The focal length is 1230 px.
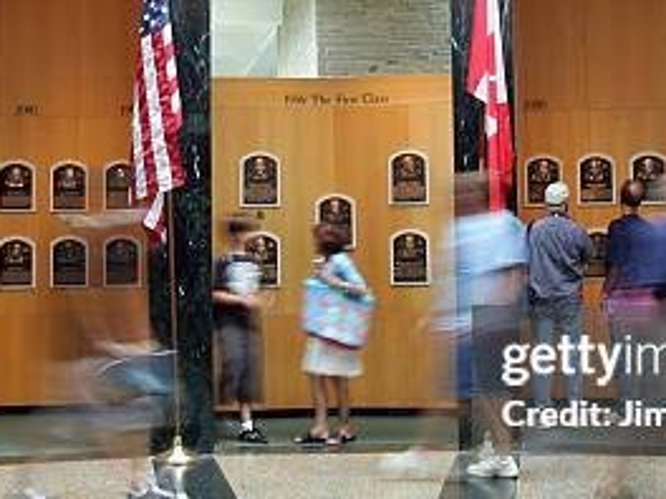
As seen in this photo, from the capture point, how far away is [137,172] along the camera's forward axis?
9.58 meters

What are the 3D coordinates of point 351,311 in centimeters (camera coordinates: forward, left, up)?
(947, -15, -47)

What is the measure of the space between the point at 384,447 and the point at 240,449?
115 centimetres

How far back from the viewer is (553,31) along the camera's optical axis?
1303 centimetres

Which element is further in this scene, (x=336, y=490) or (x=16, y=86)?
(x=16, y=86)

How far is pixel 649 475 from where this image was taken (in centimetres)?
732

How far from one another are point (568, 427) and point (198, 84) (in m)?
4.13

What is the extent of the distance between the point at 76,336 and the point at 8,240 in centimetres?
579

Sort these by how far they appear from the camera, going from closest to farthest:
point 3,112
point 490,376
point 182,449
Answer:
point 490,376, point 182,449, point 3,112

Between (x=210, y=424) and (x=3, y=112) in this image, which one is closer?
(x=210, y=424)

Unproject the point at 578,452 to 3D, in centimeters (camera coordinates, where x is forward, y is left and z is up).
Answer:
(780, -155, -128)

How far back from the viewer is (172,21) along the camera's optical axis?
32.1ft

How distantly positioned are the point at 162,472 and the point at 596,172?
20.4 feet

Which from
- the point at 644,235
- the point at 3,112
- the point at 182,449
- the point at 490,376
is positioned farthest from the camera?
the point at 3,112

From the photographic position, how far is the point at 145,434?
24.5 feet

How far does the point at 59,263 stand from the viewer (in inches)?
497

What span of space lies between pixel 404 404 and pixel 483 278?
4751 mm

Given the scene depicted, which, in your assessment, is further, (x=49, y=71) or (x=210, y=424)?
(x=49, y=71)

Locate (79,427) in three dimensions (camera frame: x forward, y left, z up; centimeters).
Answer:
(715, 147, -103)

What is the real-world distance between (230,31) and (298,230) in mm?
2947

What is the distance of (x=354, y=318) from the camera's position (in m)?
9.49

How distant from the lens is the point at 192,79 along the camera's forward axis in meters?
9.77

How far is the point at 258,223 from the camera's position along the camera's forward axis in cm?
1255
